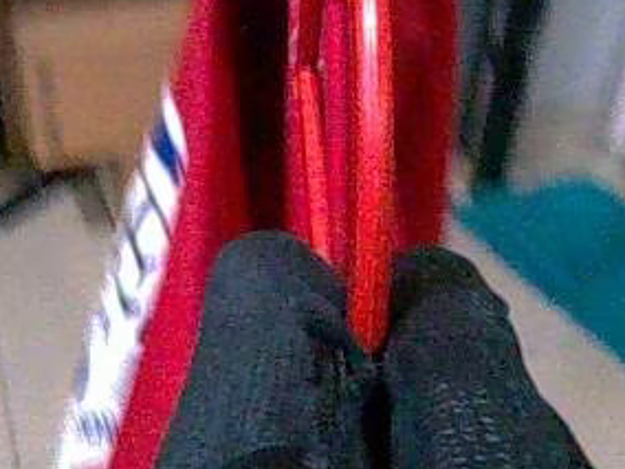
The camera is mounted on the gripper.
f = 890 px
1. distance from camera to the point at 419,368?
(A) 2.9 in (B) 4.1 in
(A)
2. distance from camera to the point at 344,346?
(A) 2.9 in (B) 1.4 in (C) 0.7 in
(A)
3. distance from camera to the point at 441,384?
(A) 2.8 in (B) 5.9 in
(A)
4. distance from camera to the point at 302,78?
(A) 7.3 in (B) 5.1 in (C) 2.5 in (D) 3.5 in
(B)
